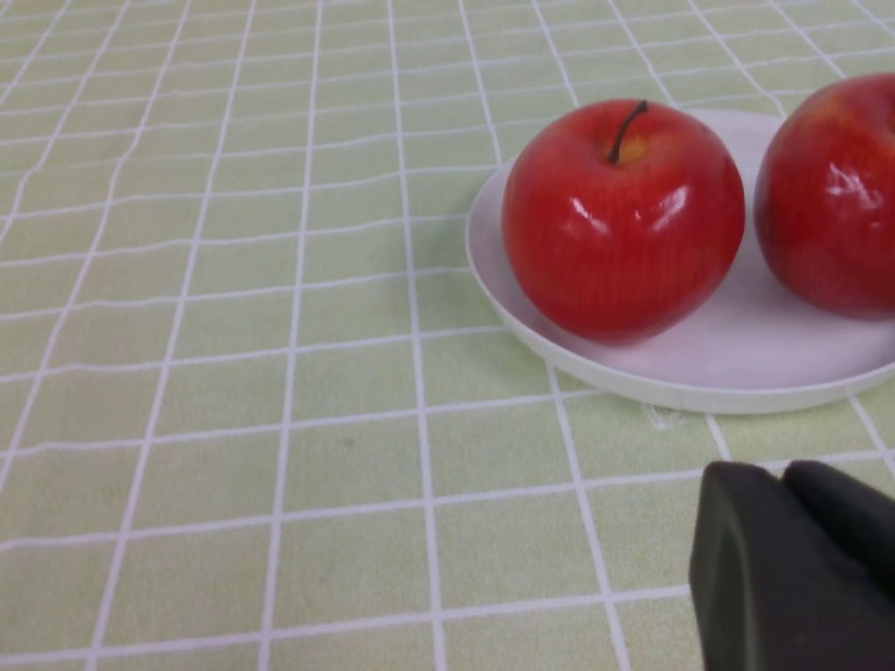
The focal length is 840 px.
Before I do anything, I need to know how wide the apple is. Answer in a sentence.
The width across the apple works out to 3.2 in.
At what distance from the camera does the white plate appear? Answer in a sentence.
From where the picture was taken, the white plate is about 11.7 in away.
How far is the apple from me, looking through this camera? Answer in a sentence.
The z-distance from the camera to the apple is 10.3 in.
